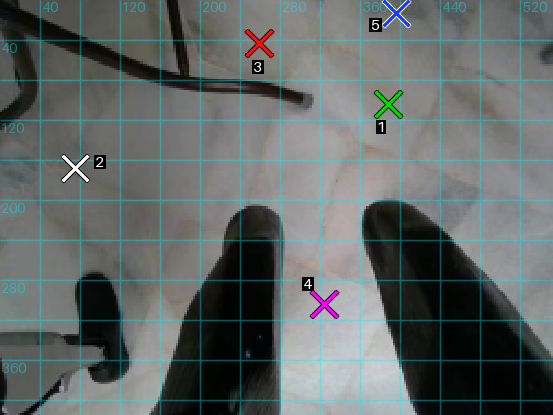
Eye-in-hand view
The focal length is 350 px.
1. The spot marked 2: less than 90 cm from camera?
yes
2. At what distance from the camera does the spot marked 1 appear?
approximately 66.2 cm
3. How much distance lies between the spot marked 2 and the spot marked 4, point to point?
approximately 53.4 cm
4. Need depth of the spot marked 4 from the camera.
approximately 64.1 cm
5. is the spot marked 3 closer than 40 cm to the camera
no
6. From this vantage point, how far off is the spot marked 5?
approximately 67.2 cm
